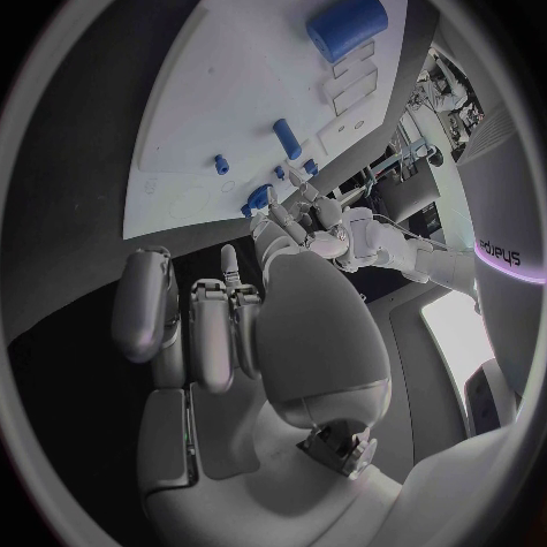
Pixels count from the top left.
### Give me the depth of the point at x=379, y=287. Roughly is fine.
about 230 centimetres

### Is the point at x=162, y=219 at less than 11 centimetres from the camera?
no

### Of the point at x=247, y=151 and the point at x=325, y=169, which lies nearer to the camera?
the point at x=247, y=151

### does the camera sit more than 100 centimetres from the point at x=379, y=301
yes

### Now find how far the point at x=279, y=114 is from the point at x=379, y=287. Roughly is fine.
about 285 centimetres

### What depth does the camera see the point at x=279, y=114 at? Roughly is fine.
about 13 centimetres

